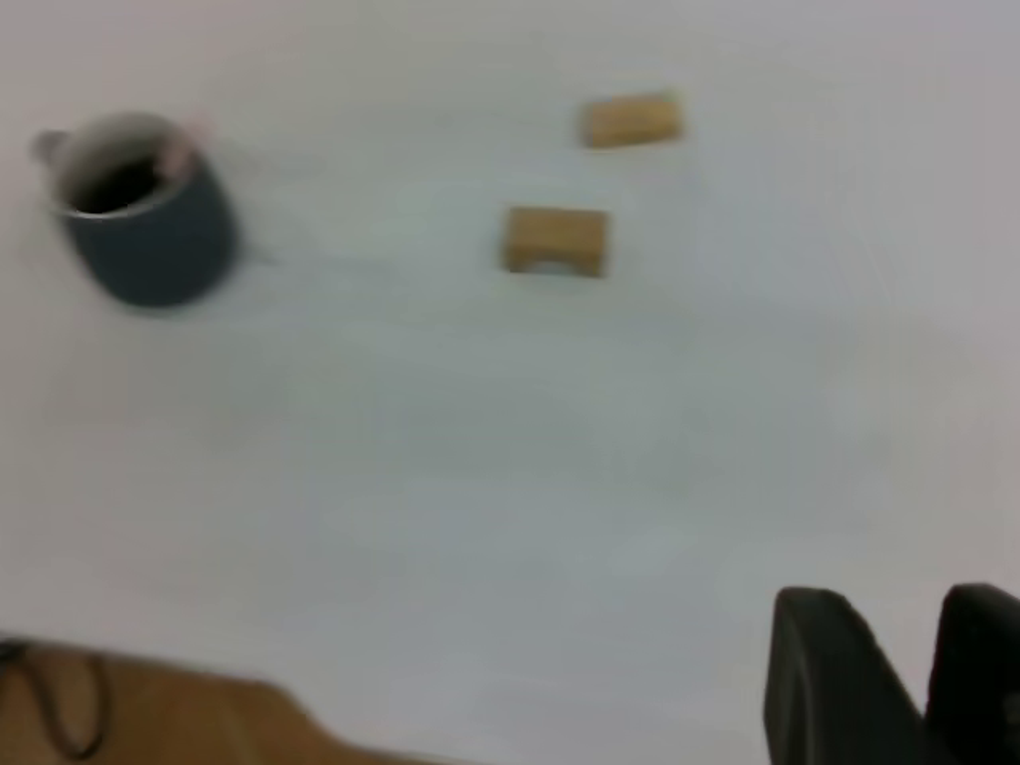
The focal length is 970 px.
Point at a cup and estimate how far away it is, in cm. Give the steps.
Location: (152, 239)
Edge pixels: (70, 240), (213, 168)
Size in the image = √((213 - 70)² + (240 - 168)²) = 160 px
Actual size ≈ 8.7 cm
Depth = focal length · actual size / size in the image = 970 · 8.7 / 160 = 52.7 cm
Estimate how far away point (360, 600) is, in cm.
49.6
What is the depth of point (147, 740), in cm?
124.0
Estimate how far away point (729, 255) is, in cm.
59.1
